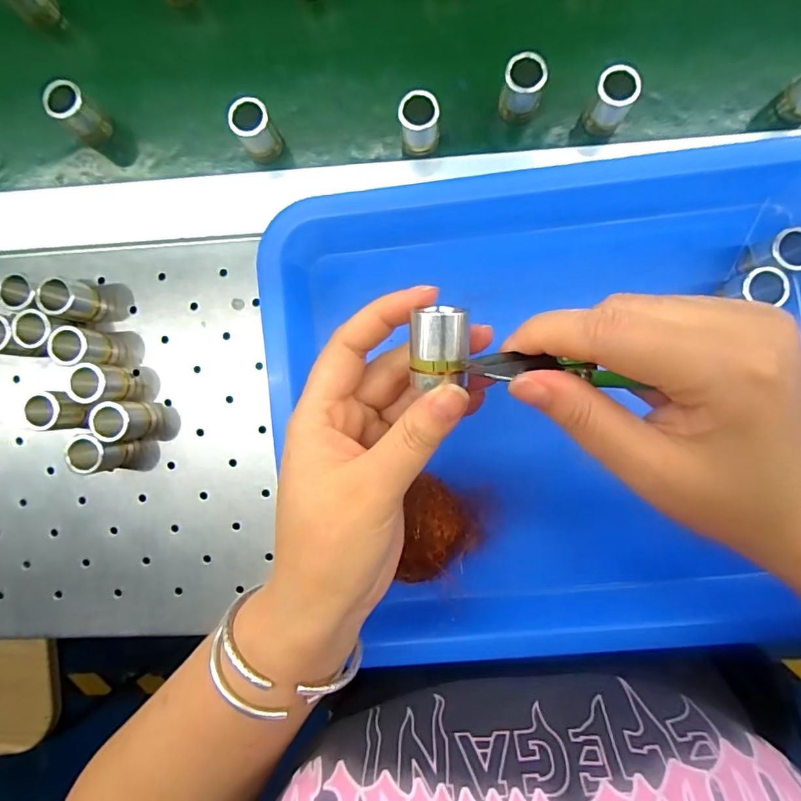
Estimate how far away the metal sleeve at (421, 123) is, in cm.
28.1
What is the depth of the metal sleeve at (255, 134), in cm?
28.8
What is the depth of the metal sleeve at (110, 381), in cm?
28.7
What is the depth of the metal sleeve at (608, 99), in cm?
27.6
